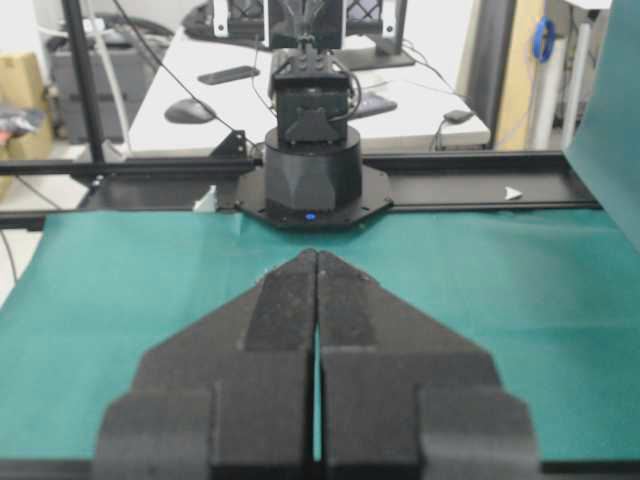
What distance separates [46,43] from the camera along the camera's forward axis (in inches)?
121.41

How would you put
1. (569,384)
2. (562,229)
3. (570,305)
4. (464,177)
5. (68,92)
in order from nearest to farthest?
(569,384) → (570,305) → (562,229) → (464,177) → (68,92)

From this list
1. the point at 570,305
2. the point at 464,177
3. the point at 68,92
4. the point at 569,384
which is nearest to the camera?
the point at 569,384

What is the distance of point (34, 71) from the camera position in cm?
306.9

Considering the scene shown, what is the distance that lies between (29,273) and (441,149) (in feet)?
2.214

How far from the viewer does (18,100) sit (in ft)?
9.979

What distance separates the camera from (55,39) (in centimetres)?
307.9

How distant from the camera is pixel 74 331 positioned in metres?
0.622

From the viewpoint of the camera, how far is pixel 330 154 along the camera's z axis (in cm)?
73.9

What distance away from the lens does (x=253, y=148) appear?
0.985m

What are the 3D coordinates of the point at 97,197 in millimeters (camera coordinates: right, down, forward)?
(-297, -71, 882)

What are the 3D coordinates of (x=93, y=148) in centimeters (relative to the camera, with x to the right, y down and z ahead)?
(-32.9, -14.9, 96.1)

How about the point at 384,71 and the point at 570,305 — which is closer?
the point at 570,305

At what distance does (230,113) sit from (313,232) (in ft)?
1.597

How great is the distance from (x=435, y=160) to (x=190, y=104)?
1.623 ft

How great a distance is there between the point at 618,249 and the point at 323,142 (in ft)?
1.180

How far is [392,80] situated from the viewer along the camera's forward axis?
53.68 inches

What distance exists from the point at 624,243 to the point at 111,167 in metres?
0.693

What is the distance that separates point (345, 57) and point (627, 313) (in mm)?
1042

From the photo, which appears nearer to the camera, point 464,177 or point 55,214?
point 55,214

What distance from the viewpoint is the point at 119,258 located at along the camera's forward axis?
2.418 ft

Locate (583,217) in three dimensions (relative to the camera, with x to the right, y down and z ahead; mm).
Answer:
(335, -40, 814)

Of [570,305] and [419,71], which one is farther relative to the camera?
[419,71]
